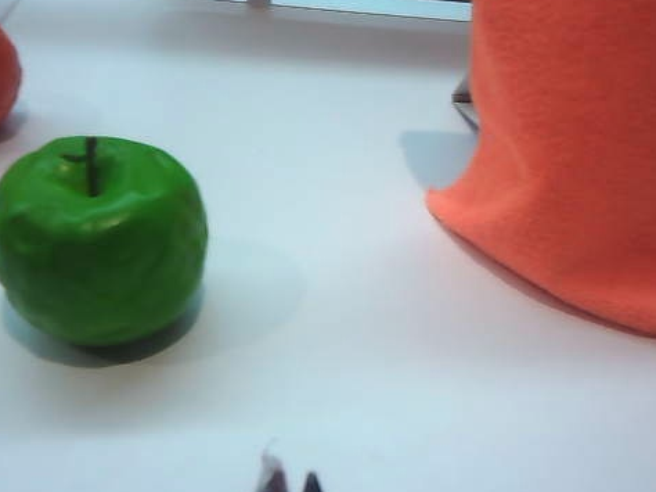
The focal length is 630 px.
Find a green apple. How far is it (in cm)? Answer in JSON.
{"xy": [96, 241], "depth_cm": 21.5}
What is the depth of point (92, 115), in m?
0.401
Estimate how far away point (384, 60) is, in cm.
53.3
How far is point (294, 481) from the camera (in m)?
0.223
